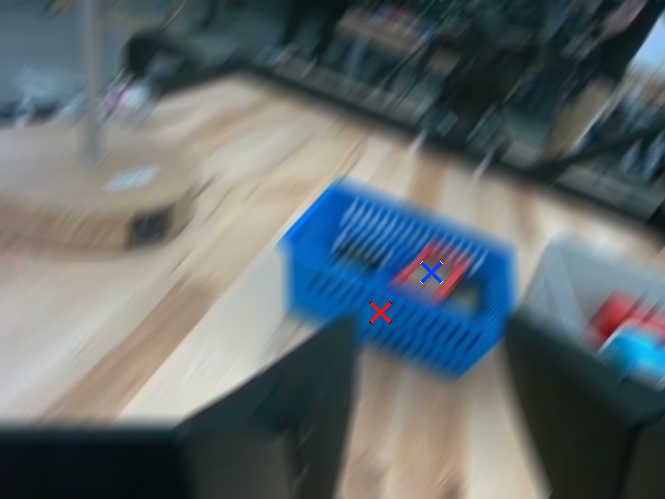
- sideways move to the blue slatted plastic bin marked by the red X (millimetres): left by 20
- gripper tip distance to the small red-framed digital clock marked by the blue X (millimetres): 213
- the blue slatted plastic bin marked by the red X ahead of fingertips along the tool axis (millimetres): 157
